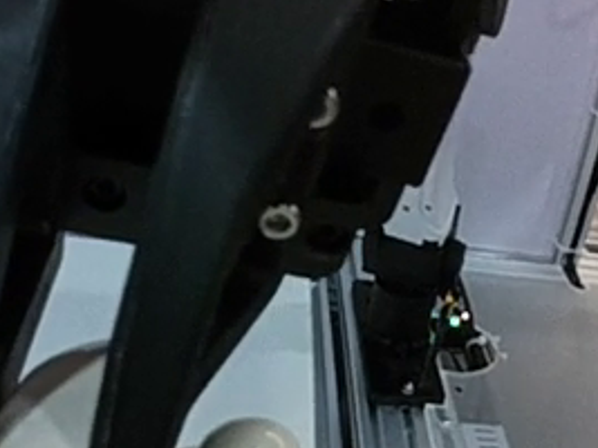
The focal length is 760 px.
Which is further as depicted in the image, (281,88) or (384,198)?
(384,198)

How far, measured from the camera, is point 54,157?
11.5 cm

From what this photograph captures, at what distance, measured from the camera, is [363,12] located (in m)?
0.088

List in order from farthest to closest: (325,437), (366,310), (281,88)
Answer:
(366,310) > (325,437) > (281,88)

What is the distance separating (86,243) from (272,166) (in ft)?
2.601

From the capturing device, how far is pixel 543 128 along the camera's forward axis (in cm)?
86.5

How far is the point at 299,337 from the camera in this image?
0.725 metres

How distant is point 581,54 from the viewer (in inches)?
32.53

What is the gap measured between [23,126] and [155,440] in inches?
1.35

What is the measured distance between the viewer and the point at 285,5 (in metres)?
0.085

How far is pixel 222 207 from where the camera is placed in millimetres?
75

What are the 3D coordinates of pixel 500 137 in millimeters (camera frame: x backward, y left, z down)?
(-869, -236, -100)

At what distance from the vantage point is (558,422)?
65.0cm

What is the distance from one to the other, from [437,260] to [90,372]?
586 mm

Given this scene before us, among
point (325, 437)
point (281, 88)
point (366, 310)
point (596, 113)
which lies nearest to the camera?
point (281, 88)

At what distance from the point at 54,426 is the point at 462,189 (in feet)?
2.833

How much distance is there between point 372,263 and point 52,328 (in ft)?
0.990

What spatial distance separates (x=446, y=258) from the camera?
0.649m

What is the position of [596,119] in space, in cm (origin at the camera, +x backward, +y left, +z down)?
(-84.9, -35.2, -12.2)

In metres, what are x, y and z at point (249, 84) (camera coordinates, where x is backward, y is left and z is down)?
(-0.081, 0.005, -0.015)

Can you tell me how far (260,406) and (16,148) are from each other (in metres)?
0.574

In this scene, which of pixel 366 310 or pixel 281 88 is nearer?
pixel 281 88

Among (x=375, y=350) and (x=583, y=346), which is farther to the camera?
(x=583, y=346)
